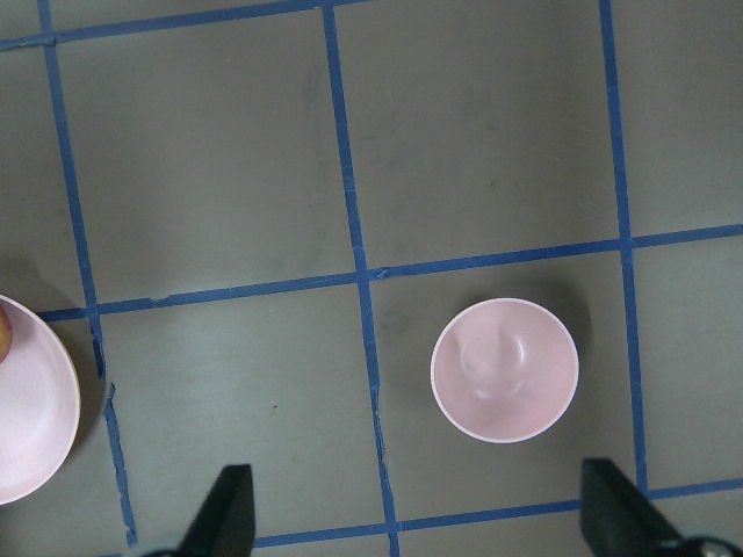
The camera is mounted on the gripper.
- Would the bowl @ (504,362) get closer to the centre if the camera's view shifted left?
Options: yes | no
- no
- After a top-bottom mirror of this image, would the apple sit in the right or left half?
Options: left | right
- left
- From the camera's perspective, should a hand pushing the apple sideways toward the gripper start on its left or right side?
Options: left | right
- left
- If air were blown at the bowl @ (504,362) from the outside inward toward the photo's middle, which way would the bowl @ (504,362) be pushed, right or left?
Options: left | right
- left
